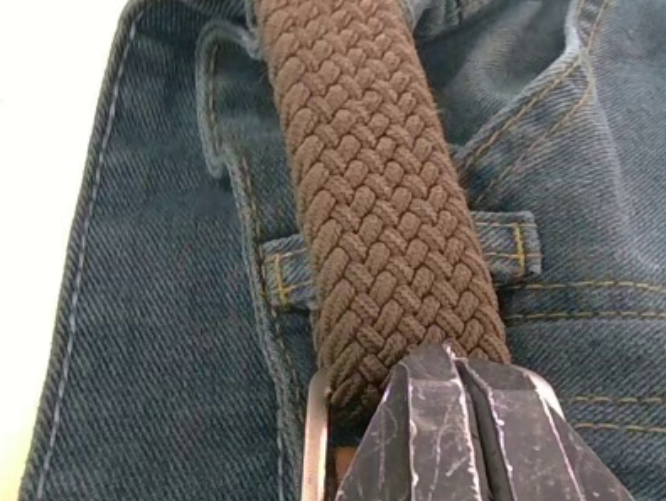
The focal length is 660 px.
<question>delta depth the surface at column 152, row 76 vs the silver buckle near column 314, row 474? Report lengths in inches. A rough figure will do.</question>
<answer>3 in</answer>
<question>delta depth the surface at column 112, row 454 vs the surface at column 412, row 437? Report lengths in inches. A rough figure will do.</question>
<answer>2 in</answer>
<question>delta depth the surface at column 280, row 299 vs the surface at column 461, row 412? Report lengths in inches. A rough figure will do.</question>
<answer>2 in</answer>
